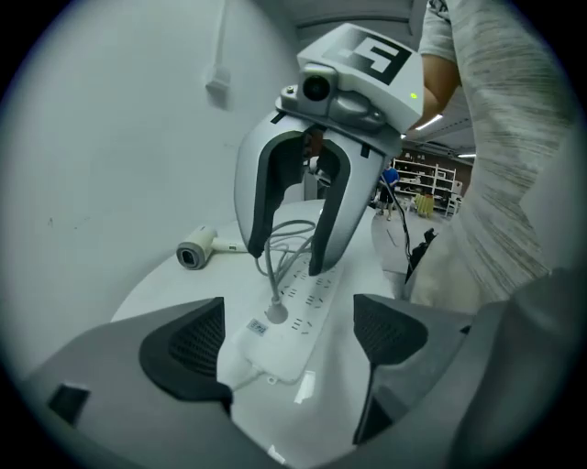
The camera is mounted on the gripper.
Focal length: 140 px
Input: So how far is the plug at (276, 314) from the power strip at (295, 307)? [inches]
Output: about 1.4 inches
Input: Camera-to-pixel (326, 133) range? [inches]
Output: about 4.1 inches
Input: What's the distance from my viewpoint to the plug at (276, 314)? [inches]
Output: about 6.7 inches
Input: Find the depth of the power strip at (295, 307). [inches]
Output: about 7.7 inches
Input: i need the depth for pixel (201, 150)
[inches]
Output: about 14.6 inches
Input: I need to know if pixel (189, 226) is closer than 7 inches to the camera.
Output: no
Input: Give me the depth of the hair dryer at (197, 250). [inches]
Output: about 10.5 inches
